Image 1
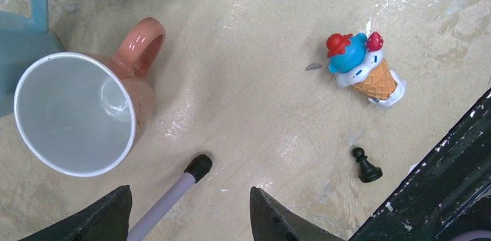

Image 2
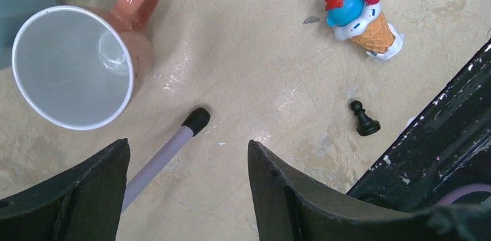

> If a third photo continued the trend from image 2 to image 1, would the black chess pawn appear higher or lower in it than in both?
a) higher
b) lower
b
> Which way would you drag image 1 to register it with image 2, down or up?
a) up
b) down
a
